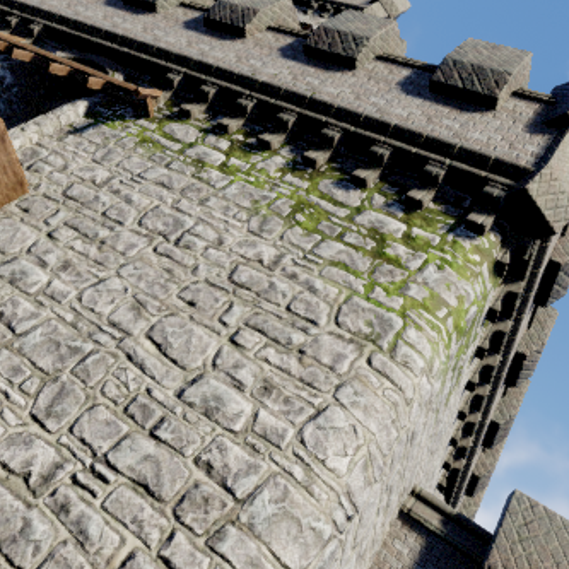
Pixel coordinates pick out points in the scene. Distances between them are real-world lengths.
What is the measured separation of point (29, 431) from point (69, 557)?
142cm

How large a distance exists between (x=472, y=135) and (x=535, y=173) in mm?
1396

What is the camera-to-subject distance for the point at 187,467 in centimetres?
587

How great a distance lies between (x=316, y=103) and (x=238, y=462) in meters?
6.57

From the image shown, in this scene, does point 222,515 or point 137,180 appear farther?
point 137,180

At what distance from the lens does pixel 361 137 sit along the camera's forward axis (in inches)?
363

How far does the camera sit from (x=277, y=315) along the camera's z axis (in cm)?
710

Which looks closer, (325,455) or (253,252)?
(325,455)

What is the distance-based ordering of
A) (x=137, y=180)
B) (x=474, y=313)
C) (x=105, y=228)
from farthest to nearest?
(x=137, y=180)
(x=105, y=228)
(x=474, y=313)

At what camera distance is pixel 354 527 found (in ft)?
20.6

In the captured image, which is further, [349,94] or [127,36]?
[127,36]

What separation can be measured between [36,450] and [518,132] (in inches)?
327

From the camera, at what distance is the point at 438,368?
7091 mm

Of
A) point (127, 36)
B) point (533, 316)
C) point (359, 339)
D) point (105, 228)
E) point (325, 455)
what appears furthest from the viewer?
point (533, 316)

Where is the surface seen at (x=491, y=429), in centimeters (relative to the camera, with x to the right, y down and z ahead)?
(568, 380, 1548)

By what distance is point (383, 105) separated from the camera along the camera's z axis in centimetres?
972

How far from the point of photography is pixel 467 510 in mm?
19741

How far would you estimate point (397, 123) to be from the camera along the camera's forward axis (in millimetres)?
9130

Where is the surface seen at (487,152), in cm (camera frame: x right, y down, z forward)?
(330, -214, 843)

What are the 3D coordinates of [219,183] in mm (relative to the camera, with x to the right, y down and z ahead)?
(-1061, -1729, 9032)

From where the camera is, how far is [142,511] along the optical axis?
221 inches

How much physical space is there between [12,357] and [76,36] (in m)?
9.18

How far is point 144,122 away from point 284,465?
7.35 metres
